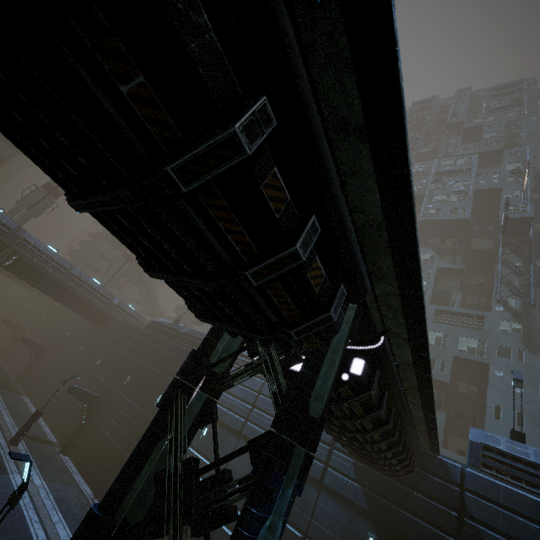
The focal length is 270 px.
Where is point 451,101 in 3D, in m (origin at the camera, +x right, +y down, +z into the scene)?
(41.23, -38.17, 61.22)

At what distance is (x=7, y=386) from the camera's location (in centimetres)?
3159

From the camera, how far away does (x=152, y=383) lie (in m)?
24.9

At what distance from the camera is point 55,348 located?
36281 mm

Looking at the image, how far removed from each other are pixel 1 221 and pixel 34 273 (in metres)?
5.69

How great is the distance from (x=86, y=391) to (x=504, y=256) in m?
45.2

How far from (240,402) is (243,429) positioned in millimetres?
1824

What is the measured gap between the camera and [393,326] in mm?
6121

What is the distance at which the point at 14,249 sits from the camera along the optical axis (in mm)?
26688

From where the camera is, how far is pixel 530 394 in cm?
2389

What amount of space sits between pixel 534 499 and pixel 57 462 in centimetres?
3020

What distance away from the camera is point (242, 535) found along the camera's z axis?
11.7ft

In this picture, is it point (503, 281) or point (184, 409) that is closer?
point (184, 409)

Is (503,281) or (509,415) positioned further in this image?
(503,281)

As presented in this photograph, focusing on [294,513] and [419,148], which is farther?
[419,148]

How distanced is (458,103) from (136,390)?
252ft

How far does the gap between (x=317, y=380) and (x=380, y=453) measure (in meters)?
7.05

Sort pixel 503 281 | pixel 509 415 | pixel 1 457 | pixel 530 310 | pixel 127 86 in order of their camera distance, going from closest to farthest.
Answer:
pixel 127 86, pixel 1 457, pixel 509 415, pixel 530 310, pixel 503 281

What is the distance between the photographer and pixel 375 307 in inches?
231

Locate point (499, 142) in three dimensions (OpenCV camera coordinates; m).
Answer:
(37.46, -20.91, 44.16)

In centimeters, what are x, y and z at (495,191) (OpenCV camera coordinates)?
(3077, -1064, 3681)

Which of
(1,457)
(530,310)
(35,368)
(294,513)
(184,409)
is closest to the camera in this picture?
(184,409)

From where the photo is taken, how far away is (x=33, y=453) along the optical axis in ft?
68.1
